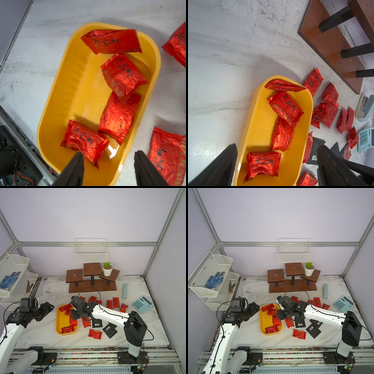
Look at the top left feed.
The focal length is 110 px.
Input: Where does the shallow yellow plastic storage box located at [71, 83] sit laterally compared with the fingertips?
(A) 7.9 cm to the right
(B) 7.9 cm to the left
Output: B
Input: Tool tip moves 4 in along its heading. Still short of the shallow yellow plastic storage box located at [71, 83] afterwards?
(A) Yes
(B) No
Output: A
